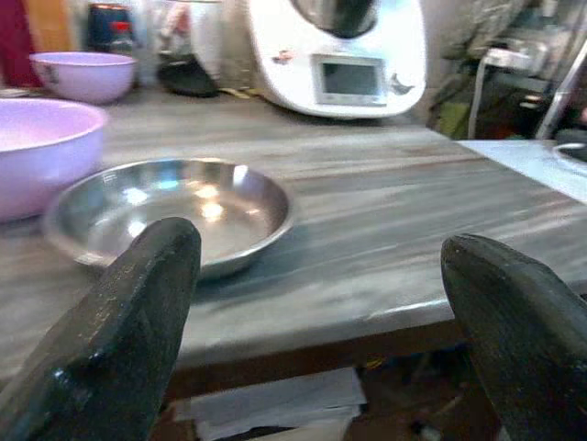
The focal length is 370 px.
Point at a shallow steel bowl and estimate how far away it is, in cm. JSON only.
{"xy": [239, 209], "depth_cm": 29.5}
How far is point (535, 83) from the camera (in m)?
0.667
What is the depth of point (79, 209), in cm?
24.3
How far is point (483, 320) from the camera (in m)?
0.081
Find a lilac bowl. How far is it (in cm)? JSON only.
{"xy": [53, 129], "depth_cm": 31.2}
